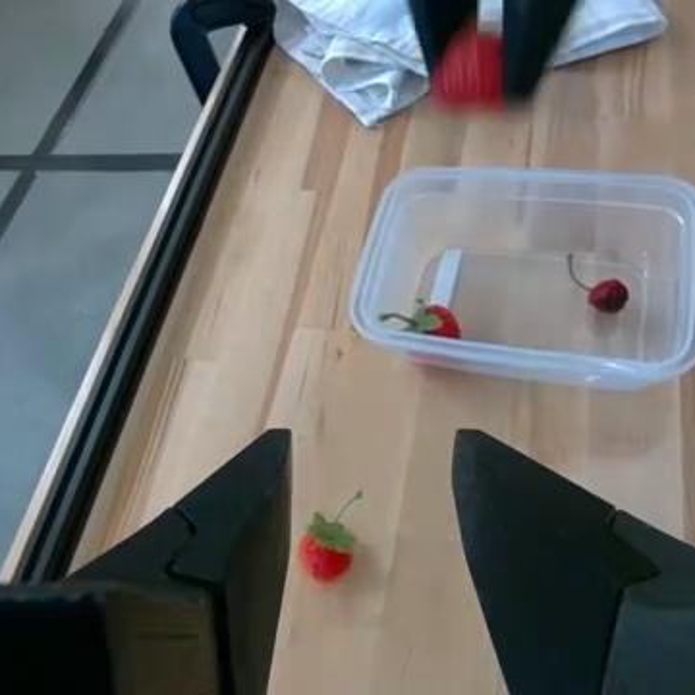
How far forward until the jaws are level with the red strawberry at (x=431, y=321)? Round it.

26 centimetres from the fingertips.

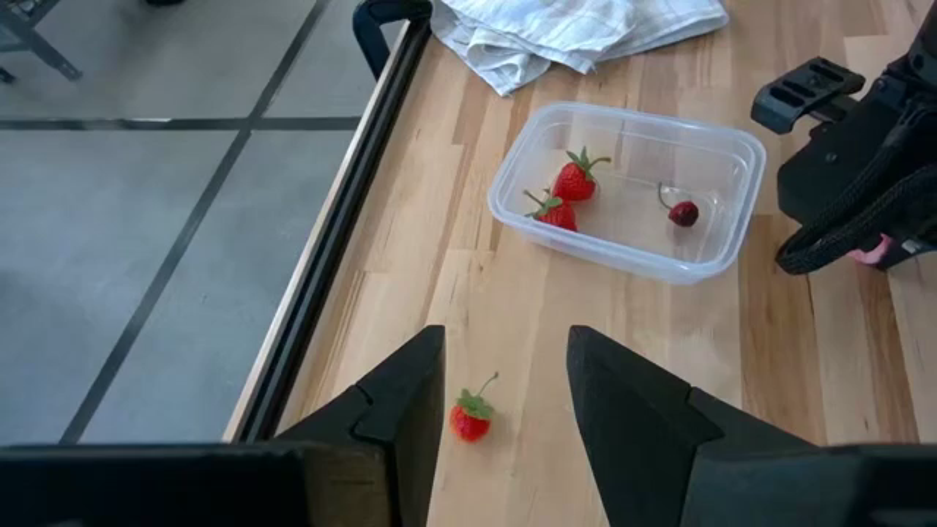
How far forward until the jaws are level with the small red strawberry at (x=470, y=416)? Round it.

17 centimetres from the fingertips.

